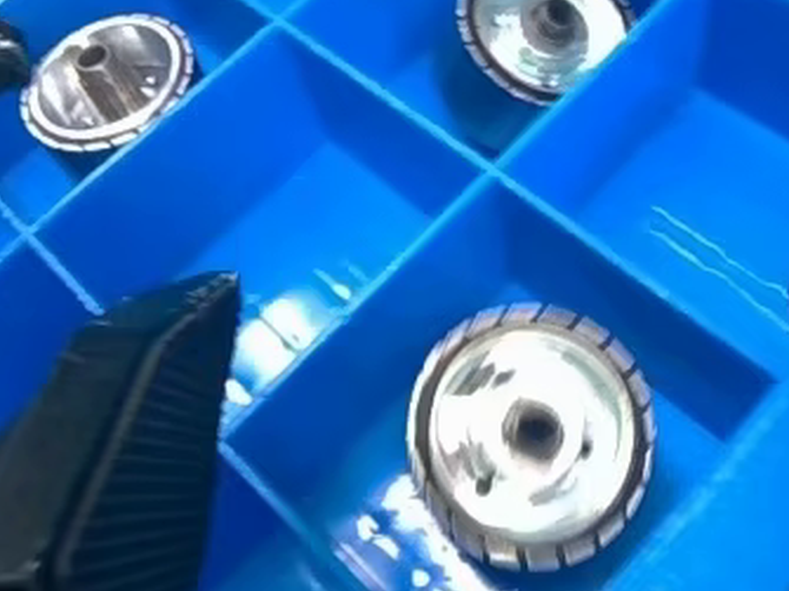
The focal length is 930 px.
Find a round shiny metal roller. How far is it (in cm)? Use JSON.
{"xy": [531, 417], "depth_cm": 14.8}
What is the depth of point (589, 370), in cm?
14.8
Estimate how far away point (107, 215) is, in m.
0.168
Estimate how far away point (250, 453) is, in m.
0.144
